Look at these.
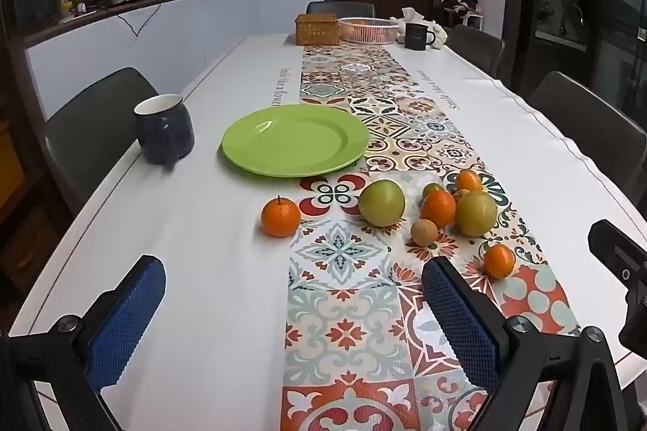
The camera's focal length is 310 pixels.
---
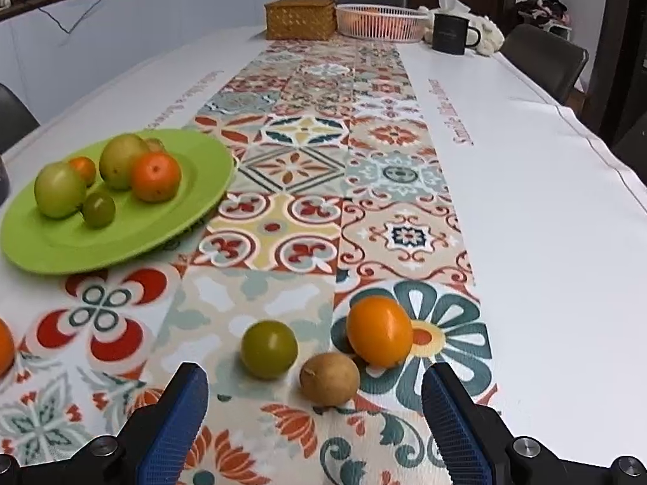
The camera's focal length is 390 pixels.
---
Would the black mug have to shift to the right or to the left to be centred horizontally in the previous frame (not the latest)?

right

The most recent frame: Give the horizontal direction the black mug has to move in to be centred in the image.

left

